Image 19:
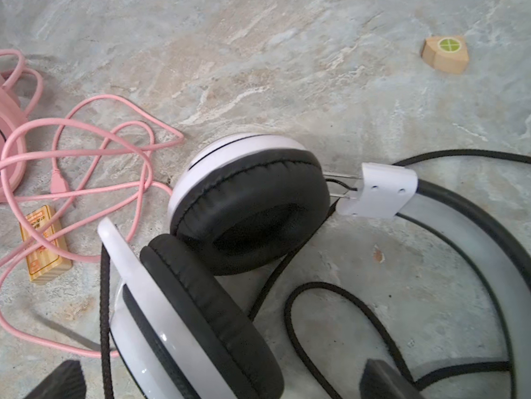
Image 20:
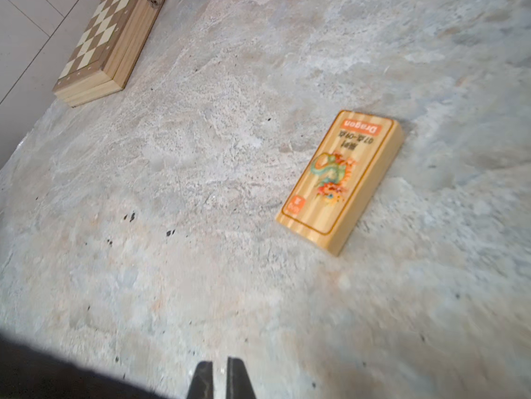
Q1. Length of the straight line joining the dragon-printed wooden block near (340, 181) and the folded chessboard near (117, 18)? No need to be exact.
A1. 14 inches

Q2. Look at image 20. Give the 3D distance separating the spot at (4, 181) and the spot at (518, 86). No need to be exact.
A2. 22 inches

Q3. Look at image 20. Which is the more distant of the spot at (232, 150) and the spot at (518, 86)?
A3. the spot at (232, 150)

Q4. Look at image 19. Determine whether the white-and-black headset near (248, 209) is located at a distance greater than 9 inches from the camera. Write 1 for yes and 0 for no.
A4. 0

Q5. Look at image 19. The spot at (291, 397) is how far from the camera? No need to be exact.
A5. 8 inches

